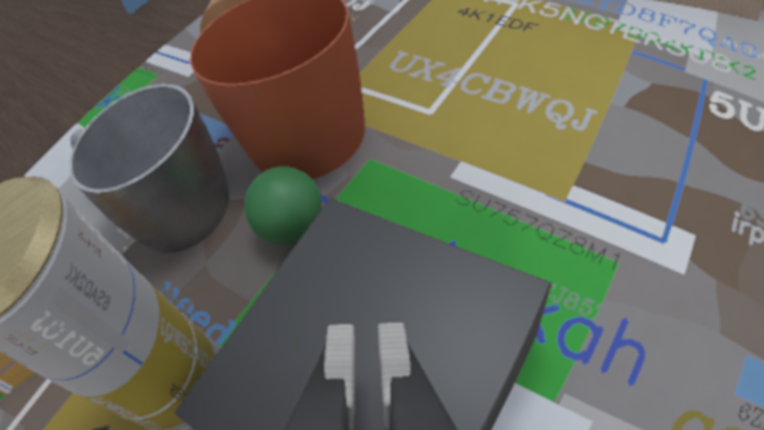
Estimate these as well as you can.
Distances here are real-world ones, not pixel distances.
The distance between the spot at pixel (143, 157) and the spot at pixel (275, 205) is 118mm.
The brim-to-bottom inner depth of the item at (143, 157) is 63mm.
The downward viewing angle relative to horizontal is 54°.
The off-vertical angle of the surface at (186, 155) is 1°.
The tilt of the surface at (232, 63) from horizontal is 86°.
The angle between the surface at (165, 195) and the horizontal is 88°.
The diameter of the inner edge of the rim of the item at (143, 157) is 74mm.
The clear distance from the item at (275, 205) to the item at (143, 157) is 22mm.
